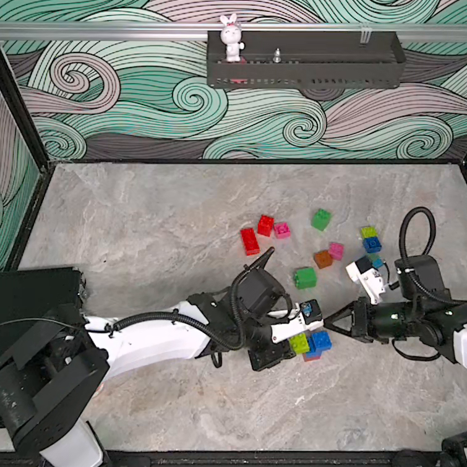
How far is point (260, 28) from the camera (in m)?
0.960
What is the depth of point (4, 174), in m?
1.086
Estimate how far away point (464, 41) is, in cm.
101.2
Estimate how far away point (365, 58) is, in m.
0.970
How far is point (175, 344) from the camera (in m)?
0.559
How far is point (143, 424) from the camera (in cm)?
81.1
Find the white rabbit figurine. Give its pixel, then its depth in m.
(231, 31), 0.906 m
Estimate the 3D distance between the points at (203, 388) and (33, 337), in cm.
46.1
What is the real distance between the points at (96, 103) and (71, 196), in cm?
24.5
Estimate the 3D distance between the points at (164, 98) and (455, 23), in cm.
68.4
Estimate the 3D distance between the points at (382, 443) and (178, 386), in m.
0.379
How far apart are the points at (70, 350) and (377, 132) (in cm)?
97.9
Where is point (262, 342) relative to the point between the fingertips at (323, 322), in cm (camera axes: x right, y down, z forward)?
-11.8, 0.7, -9.1
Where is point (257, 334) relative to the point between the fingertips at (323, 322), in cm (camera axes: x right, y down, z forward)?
-12.6, -0.9, -10.1
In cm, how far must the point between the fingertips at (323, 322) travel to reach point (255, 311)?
20.0
